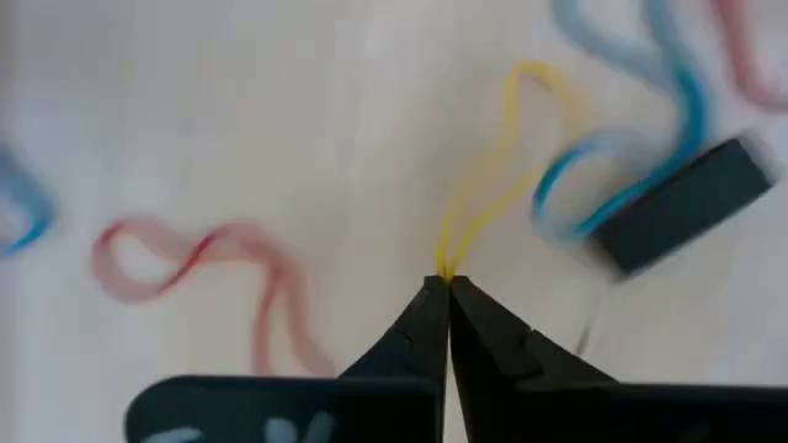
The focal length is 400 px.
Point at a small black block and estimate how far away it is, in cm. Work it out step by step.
Position in the image: (723, 180)
Edge pixels: (665, 182), (700, 234)
Apparent size = √((700 - 665)² + (234 - 182)²) = 63 px
Actual size ≈ 2.0 cm
Distance from the camera = focal length × actual size / apparent size = 400 × 2.0 / 63 = 12.7 cm
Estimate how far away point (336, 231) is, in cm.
15.3
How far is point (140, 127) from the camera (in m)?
0.15
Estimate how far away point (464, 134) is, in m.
0.14
